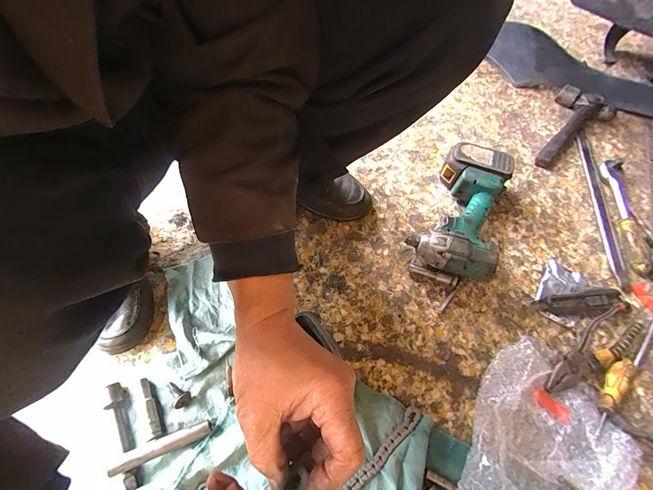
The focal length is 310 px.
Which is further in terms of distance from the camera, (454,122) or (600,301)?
(454,122)

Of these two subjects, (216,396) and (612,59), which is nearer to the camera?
(216,396)

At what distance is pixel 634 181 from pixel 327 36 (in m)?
0.796

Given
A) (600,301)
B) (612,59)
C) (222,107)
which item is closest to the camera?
(222,107)

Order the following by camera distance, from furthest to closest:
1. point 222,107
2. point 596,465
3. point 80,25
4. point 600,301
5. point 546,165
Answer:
point 546,165 > point 600,301 > point 596,465 > point 222,107 > point 80,25

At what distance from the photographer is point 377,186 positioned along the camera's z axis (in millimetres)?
611

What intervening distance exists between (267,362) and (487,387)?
13.85 inches

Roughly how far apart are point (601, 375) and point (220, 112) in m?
0.611

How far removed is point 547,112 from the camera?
73.0cm

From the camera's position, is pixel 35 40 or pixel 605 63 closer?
pixel 35 40

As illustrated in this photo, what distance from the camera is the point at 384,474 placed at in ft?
1.285

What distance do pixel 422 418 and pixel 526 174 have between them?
0.524 m

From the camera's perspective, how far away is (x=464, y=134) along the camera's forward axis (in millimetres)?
688

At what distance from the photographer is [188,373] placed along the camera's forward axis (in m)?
0.423

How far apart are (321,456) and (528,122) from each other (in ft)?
2.662

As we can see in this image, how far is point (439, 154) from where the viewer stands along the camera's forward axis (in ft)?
2.144

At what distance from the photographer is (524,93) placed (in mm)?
761

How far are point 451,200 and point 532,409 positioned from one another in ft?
1.181

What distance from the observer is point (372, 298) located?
502mm

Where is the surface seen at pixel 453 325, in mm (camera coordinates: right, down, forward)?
(201, 126, 489)

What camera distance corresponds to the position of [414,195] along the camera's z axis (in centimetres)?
60.4

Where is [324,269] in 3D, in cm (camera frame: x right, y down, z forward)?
(-0.3, 4.1, 52.0)

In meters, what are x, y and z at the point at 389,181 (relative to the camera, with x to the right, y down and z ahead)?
(0.126, -0.127, 0.617)
